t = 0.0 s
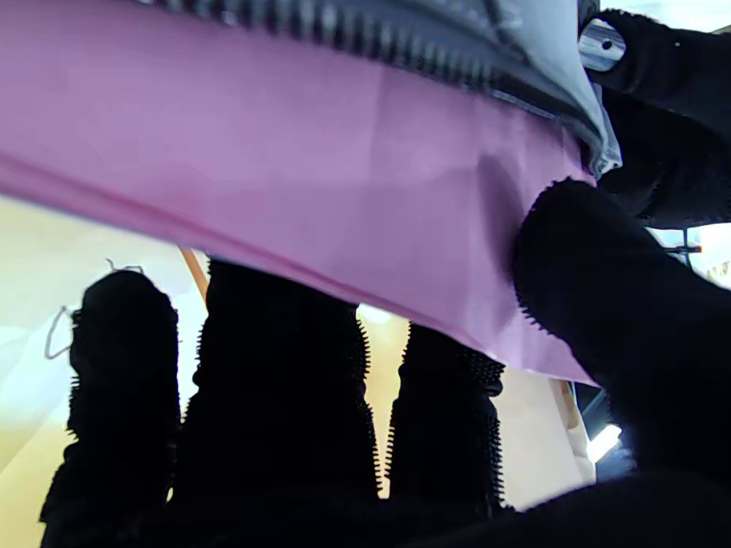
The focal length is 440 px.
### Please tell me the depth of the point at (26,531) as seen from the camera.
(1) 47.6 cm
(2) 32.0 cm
(2)

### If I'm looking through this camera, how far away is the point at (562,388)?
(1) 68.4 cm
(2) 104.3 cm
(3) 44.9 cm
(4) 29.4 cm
(2)

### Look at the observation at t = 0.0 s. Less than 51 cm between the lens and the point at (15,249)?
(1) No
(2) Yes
(2)

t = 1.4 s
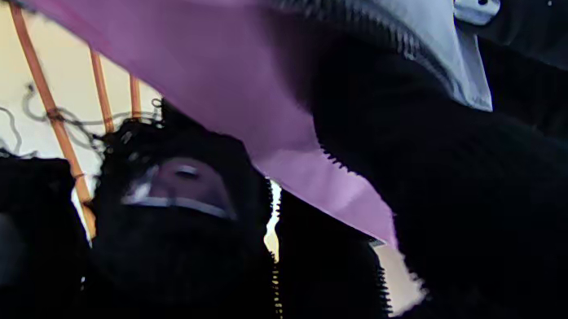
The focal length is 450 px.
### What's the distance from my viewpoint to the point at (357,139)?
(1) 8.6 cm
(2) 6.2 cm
(1)

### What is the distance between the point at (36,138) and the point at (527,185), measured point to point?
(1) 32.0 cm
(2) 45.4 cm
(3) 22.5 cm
(2)

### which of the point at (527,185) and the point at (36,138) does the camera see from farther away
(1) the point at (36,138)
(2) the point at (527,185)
(1)

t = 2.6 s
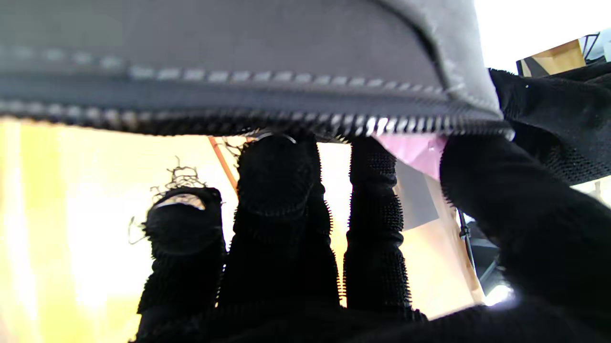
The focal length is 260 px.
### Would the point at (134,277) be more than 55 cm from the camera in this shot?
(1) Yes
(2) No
(2)

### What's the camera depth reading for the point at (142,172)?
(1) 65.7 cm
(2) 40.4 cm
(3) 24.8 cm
(2)

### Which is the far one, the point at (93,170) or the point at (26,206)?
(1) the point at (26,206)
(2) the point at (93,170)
(2)

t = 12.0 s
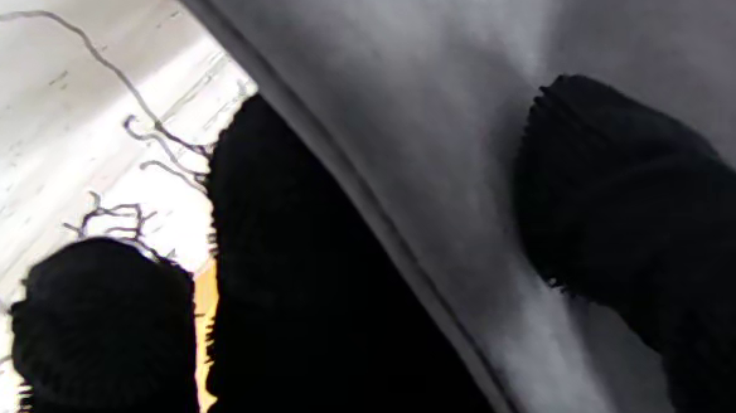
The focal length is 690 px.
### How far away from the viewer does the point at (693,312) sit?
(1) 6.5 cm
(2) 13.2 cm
(1)

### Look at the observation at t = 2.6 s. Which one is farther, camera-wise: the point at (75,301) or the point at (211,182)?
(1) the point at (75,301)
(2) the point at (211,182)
(2)

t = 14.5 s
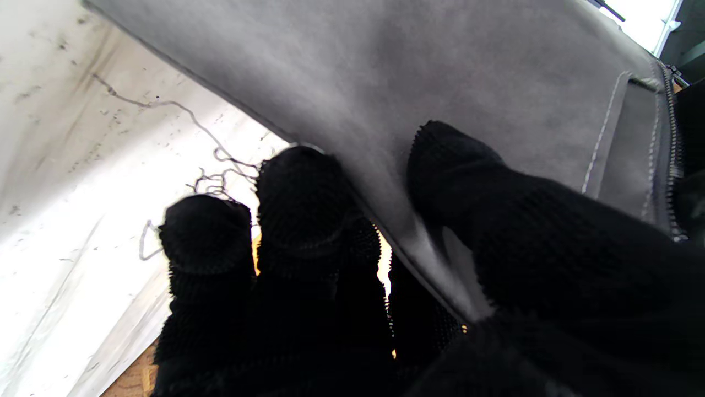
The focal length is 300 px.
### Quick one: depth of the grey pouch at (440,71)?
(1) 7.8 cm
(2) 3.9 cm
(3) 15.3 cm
(3)

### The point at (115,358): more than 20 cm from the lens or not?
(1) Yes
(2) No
(1)

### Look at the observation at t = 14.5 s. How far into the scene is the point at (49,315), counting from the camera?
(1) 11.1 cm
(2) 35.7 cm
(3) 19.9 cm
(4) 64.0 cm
(3)

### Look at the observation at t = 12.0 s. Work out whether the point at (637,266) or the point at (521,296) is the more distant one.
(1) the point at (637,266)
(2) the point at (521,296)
(2)

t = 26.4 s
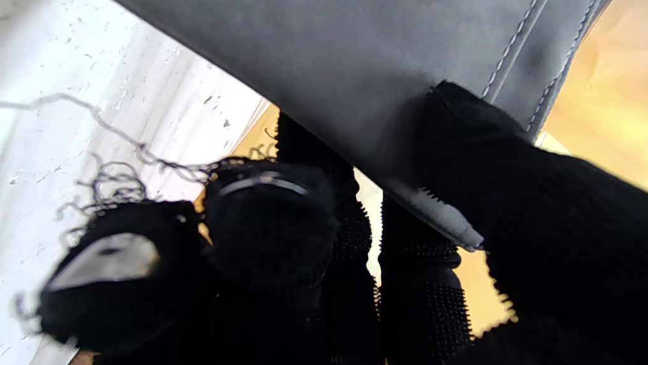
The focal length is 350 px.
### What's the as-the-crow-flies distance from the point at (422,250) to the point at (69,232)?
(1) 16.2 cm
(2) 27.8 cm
(2)

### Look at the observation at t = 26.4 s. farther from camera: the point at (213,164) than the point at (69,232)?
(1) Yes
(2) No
(1)

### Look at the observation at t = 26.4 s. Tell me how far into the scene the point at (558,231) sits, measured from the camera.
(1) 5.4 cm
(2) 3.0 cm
(1)

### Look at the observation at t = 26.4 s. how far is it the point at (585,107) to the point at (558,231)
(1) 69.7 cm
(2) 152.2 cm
(1)

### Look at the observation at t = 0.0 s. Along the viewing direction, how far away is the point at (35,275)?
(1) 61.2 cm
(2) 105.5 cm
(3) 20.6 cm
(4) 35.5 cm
(4)

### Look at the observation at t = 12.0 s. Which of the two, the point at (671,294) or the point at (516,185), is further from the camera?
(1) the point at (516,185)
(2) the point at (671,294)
(1)

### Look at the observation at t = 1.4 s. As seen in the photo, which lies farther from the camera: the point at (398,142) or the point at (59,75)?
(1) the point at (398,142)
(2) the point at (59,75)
(2)

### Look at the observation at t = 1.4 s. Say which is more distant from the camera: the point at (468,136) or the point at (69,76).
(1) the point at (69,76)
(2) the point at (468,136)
(1)

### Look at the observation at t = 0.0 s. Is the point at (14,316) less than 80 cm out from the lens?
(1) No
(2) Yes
(2)

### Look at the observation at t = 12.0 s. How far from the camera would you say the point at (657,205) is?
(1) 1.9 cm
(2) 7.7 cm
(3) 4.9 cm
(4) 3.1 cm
(2)

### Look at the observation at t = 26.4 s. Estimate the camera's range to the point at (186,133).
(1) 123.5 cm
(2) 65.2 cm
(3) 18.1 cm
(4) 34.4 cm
(4)

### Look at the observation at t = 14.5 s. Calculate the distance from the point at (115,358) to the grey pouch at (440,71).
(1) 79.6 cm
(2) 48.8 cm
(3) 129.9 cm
(2)

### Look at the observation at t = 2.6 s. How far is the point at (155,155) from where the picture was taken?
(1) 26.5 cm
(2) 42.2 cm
(2)

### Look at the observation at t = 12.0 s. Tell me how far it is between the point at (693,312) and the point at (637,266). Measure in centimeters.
1.1 cm

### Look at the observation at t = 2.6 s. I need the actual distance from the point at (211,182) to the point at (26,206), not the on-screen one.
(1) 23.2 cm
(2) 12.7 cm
(1)

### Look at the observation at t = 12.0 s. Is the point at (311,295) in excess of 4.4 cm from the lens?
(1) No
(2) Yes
(2)

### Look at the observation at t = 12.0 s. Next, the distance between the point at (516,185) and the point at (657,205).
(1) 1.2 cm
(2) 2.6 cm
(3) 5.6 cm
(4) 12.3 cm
(2)

